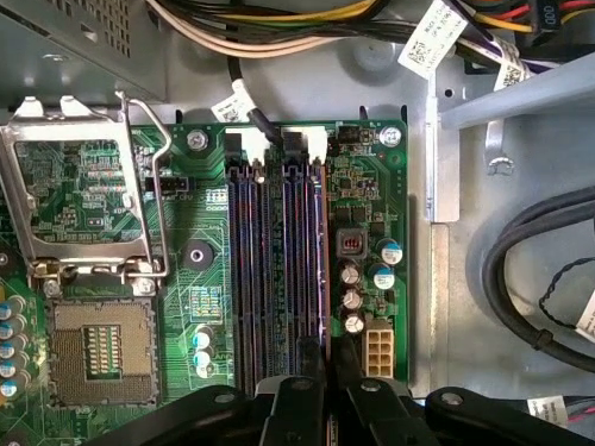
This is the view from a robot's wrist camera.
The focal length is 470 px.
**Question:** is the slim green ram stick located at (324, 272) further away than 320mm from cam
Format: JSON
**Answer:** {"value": false}

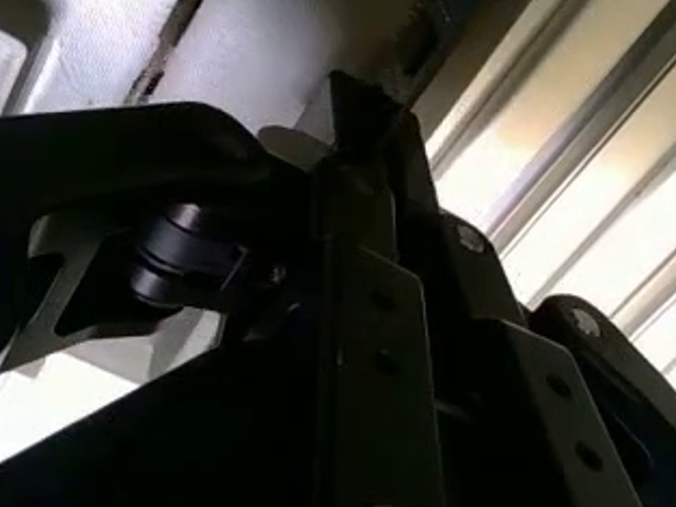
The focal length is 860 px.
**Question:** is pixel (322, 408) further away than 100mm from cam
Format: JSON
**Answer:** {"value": false}

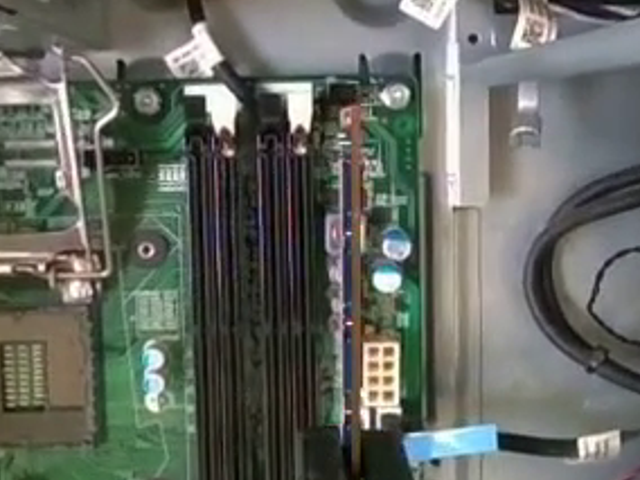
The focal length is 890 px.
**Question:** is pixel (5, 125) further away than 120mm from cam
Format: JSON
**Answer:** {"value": true}

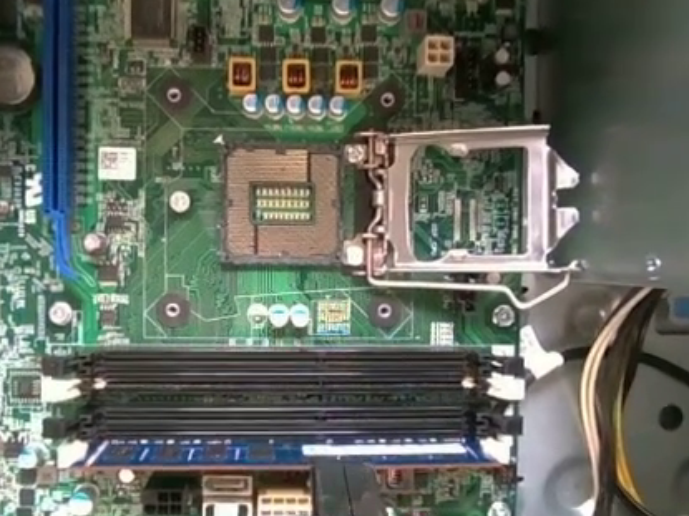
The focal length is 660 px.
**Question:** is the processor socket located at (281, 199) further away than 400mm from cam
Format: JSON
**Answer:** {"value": false}

